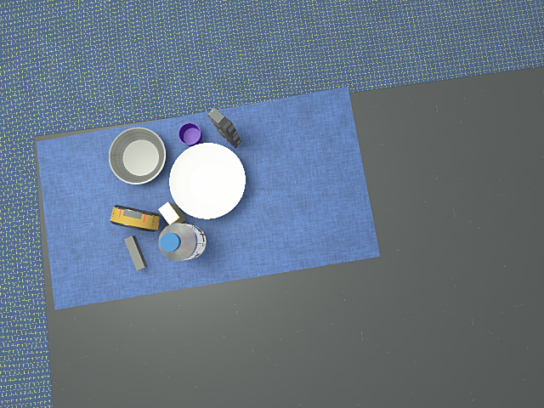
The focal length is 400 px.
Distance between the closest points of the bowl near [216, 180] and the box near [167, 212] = 0.8 centimeters
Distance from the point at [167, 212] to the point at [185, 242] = 9.8 centimeters
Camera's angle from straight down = 6 degrees
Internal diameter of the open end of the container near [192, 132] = 4.1 centimeters
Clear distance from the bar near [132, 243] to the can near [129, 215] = 1.7 centimeters
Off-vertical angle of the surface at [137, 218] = 65 degrees
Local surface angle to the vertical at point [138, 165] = 90 degrees
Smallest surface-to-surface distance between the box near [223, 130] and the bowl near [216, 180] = 1.3 centimeters
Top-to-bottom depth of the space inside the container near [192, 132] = 2.4 centimeters
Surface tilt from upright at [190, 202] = 43 degrees
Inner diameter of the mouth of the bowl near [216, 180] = 13.9 centimeters
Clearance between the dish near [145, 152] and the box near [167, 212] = 6.0 centimeters
